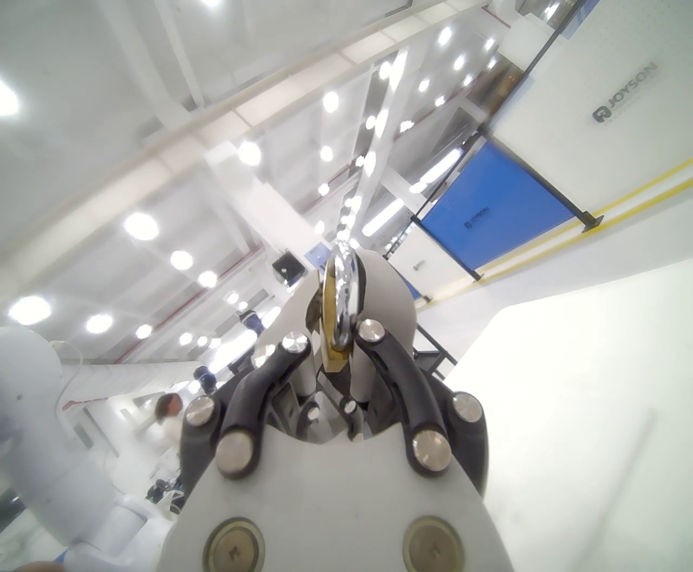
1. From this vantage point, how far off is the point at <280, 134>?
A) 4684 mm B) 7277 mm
A)
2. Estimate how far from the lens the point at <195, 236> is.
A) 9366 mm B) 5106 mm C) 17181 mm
B)
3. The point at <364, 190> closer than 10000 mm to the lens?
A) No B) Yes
B)
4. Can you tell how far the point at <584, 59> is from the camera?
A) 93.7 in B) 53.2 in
B)
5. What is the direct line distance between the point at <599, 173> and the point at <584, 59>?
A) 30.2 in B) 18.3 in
A)
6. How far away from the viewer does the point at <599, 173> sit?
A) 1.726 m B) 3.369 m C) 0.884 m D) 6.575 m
A)
